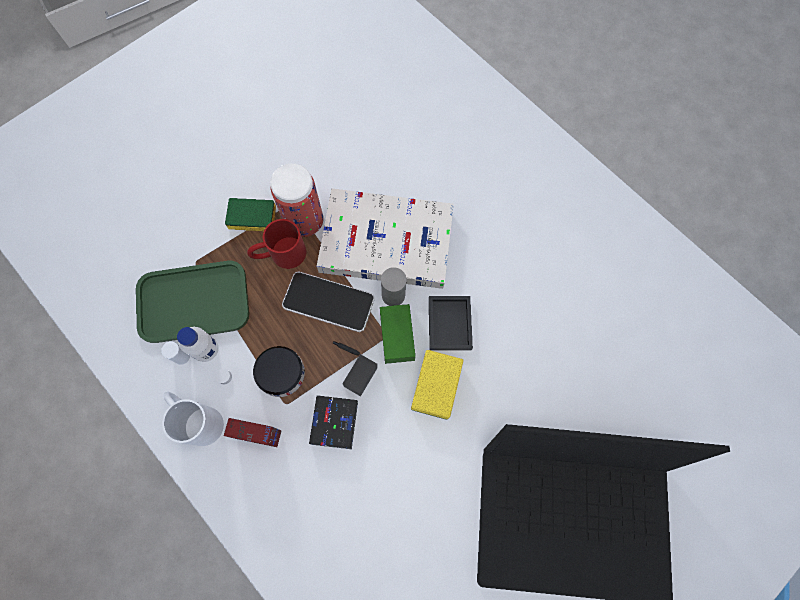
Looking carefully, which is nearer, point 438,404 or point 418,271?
point 438,404

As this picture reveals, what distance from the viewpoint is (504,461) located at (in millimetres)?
937

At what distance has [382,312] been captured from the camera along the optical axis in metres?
0.984

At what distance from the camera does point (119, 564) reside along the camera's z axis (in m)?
1.598

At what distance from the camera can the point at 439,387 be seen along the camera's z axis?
947 mm

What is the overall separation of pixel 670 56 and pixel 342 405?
2028mm

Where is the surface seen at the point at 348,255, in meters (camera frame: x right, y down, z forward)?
(-0.095, -0.082, 1.020)

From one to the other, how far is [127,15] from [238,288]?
1714 millimetres

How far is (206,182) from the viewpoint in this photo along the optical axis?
43.31 inches

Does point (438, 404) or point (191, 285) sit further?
point (191, 285)

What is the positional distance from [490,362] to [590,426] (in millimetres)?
203

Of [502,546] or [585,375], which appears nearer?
[502,546]

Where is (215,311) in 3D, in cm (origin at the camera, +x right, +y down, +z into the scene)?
(-33.7, 2.1, 101.5)

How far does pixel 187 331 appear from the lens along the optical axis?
908 mm

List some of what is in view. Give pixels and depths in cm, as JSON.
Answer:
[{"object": "laptop", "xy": [579, 512], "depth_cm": 91.4}, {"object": "sponge", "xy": [249, 214], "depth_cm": 105.2}]

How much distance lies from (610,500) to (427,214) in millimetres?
590

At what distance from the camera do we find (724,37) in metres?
2.202

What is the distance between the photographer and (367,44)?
1.207 meters
